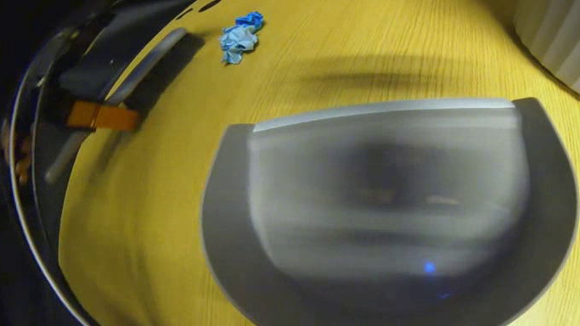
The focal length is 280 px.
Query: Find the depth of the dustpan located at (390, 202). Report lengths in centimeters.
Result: 13.2 centimeters
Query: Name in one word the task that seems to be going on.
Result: Cleaning
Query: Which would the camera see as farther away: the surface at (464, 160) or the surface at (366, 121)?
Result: the surface at (366, 121)
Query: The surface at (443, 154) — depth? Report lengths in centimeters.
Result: 12.7 centimeters
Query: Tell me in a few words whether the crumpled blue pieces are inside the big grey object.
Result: No, they're outside it.
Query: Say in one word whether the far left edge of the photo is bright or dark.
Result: Dark
